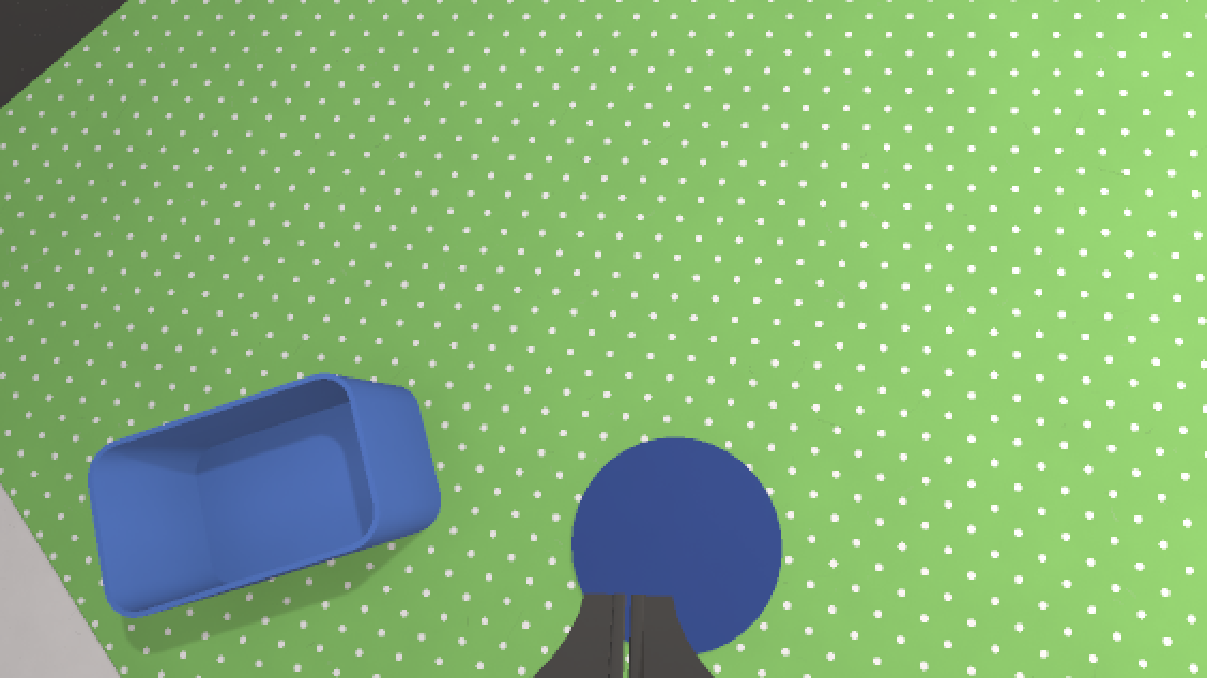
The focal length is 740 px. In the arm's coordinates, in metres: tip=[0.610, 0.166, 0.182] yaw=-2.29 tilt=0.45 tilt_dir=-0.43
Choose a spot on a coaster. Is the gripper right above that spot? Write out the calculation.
Coaster: pixel (681, 537)
Spot straight below the gripper: (695, 513)
Gap right in the picture ~ -0.006 m
Gap up in the picture ~ -0.012 m
Picture right, in the arm's axes = (cos(yaw), sin(yaw)) = (cos(-2.29), sin(-2.29)) = (-0.659, -0.752)
Picture up, in the arm's axes = (-sin(yaw), cos(yaw)) = (0.752, -0.659)
Move = gap right * picture right + gap up * picture up = -0.006 * (-0.659, -0.752) + (-0.012) * (0.752, -0.659) = (-0.005, 0.012) m
Goal = tip + move = (0.610, 0.166) + (-0.005, 0.012) = (0.605, 0.178) m
Length of the move = sqrt((-0.005)**2 + 0.012**2) = 0.013 m
Lined up (within 0.02 m)? 0.013 < 0.02, so yes
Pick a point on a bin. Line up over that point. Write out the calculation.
Bin: pixel (260, 490)
Spot straight below the gripper: (695, 513)
Gap right in the picture ~ -0.232 m
Gap up in the picture ~ 0.001 m
Picture right, in the arm's axes = (cos(yaw), sin(yaw)) = (cos(-2.29), sin(-2.29)) = (-0.659, -0.752)
Picture up, in the arm's axes = (-sin(yaw), cos(yaw)) = (0.752, -0.659)
Move = gap right * picture right + gap up * picture up = -0.232 * (-0.659, -0.752) + 0.001 * (0.752, -0.659) = (0.154, 0.174) m
Goal = tip + move = (0.610, 0.166) + (0.154, 0.174) = (0.764, 0.340) m
Length of the move = sqrt(0.154**2 + 0.174**2) = 0.232 m
Lined up before moving (within 0.02 m)? 0.232 >= 0.02, so no
